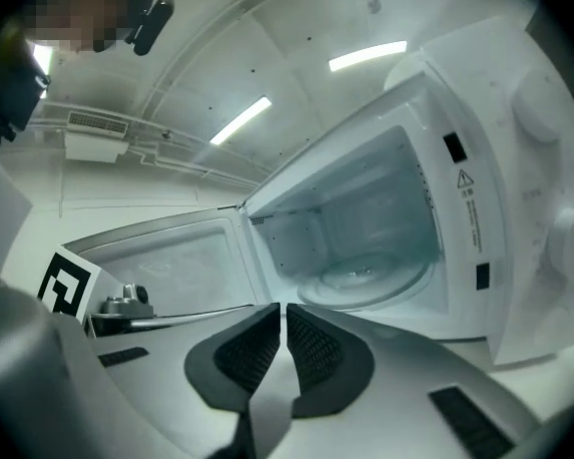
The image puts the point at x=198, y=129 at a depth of 246cm.
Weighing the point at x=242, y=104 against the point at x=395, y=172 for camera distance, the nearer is the point at x=395, y=172.
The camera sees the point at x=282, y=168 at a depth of 20cm.
